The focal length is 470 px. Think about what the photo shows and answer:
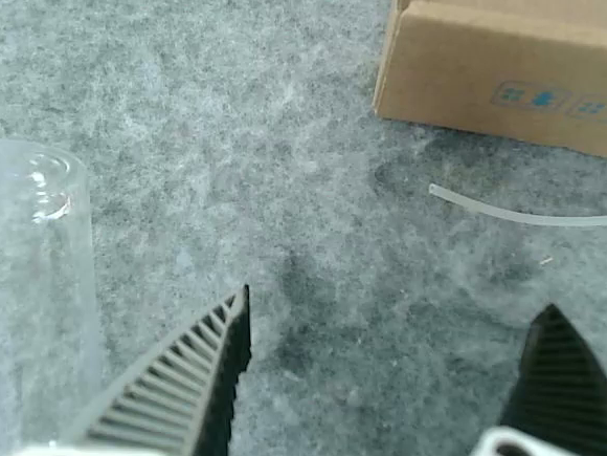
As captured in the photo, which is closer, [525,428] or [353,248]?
[525,428]

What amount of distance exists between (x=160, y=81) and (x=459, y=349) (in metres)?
0.13

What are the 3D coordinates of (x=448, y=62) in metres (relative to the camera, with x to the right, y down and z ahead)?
(0.036, -0.041, 0.119)

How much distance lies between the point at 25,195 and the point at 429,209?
0.13 metres

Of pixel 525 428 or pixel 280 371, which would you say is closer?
pixel 525 428

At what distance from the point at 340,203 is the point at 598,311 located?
0.08 meters

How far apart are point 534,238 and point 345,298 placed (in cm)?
6.0

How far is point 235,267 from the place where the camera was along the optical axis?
0.489ft

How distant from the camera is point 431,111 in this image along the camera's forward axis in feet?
0.47

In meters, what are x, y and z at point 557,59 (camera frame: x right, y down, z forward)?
(0.058, -0.039, 0.109)

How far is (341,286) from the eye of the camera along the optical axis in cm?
14.5

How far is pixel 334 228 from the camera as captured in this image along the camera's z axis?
0.15 metres

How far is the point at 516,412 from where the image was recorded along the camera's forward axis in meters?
0.09

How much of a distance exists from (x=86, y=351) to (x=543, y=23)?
151 millimetres

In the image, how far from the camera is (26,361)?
0.15m

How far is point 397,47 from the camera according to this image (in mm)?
118

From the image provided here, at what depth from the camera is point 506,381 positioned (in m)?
0.14

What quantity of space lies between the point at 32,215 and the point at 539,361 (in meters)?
0.15

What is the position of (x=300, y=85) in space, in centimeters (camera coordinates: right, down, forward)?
(-0.1, -4.8, 16.0)

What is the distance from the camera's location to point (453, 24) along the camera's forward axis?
4.17 inches

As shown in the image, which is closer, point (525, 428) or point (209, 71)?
point (525, 428)
